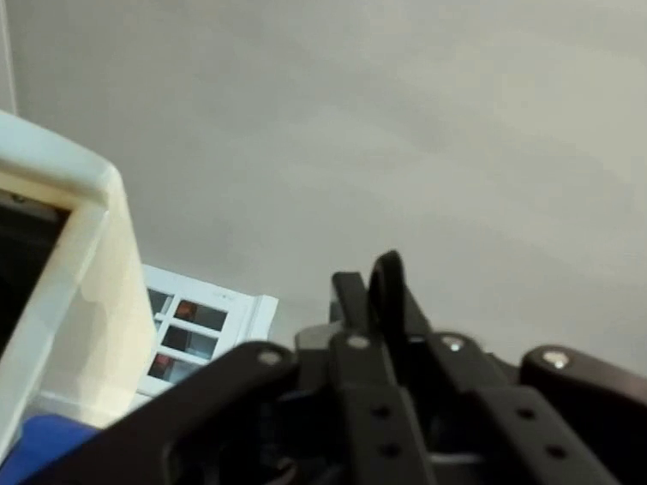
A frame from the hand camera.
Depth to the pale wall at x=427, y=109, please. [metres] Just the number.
1.713

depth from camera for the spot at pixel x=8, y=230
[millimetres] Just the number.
275

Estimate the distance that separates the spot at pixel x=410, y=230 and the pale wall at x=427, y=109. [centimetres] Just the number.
41.9

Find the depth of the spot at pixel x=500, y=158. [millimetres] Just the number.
1784

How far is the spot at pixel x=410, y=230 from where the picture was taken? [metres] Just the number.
1.985

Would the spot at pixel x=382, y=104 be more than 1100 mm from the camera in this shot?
Yes.

